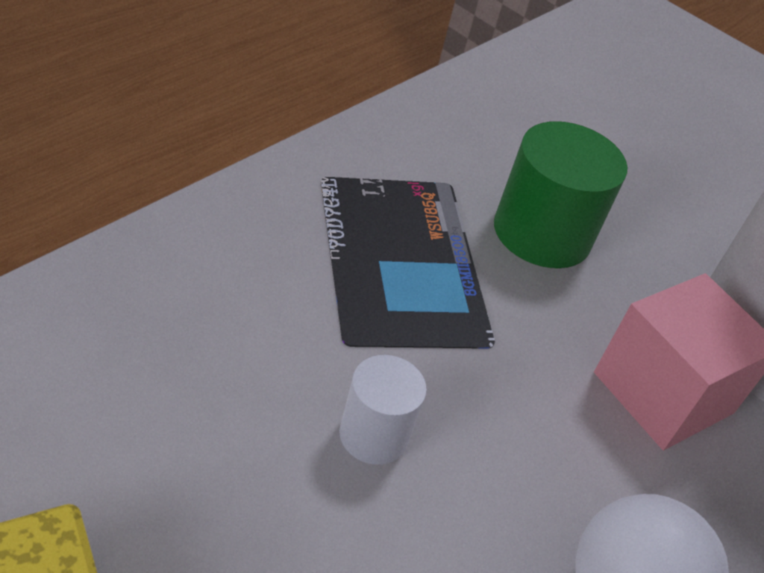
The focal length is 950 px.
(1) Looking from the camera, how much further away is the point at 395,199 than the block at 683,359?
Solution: By about 0.080 meters.
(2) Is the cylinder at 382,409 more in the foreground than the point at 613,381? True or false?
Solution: True.
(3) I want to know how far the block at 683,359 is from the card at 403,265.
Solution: About 0.106 meters apart.
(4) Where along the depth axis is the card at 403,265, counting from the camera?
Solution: The depth is 0.347 meters.
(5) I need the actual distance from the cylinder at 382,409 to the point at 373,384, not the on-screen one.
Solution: 0.009 meters or so.
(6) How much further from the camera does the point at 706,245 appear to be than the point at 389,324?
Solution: Around 0.063 meters, I think.
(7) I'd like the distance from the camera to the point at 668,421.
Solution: Around 0.304 meters.
